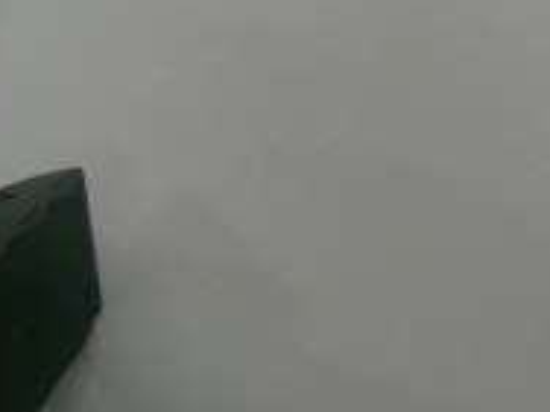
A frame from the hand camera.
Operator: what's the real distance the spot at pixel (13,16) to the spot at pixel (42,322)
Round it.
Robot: My estimate is 3 inches.
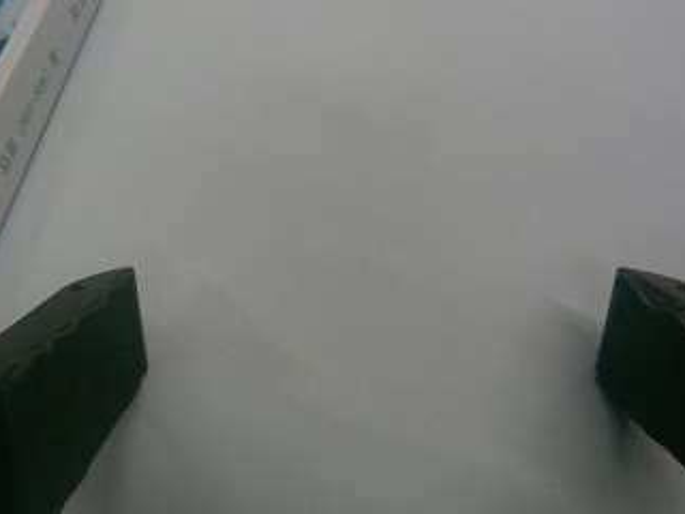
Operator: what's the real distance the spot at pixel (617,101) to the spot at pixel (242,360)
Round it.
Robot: My estimate is 5 inches.
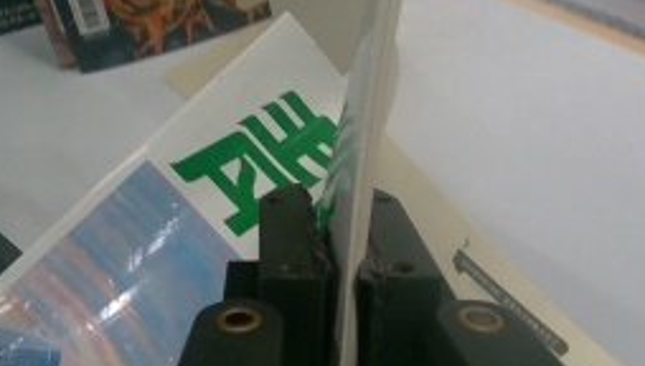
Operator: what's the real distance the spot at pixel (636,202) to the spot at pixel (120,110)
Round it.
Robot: My estimate is 12 inches.
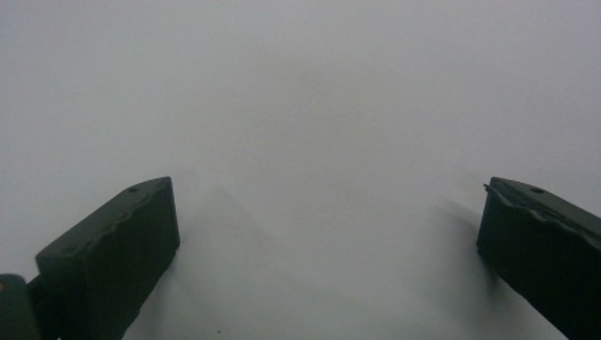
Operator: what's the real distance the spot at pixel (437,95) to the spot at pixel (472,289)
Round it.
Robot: My estimate is 3 inches.
